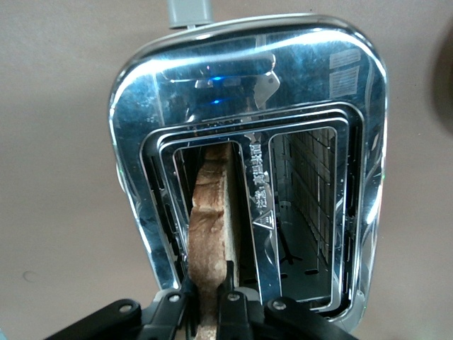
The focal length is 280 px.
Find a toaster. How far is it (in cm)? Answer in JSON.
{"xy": [288, 88], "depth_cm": 13.5}
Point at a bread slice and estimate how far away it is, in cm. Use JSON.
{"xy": [213, 241], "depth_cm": 13.5}
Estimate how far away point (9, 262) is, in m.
0.395
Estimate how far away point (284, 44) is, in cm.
12.8
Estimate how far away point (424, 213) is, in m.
0.395
